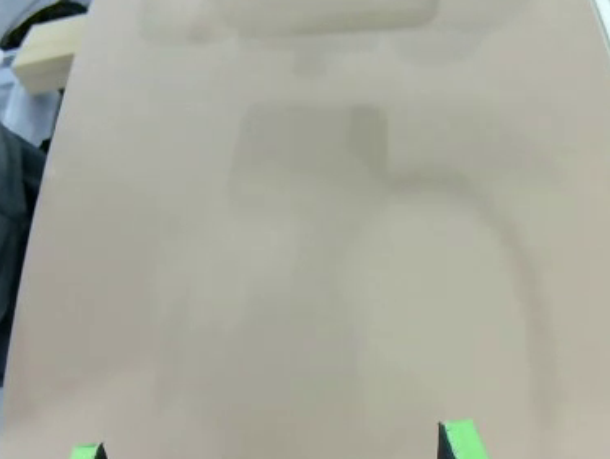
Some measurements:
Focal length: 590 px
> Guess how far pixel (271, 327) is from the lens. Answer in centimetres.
48.5 cm
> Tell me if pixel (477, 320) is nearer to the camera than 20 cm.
No
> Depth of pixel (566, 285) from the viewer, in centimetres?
47.0 cm
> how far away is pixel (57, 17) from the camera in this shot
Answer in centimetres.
187.7 cm
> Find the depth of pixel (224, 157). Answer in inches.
22.0 in
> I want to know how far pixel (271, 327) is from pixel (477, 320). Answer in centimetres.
17.0 cm
